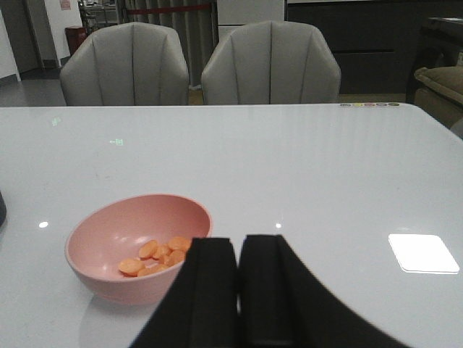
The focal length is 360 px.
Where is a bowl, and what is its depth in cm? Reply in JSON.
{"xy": [111, 235], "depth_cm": 38.1}
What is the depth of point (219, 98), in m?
1.238
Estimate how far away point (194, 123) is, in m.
0.783
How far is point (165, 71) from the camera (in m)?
1.294
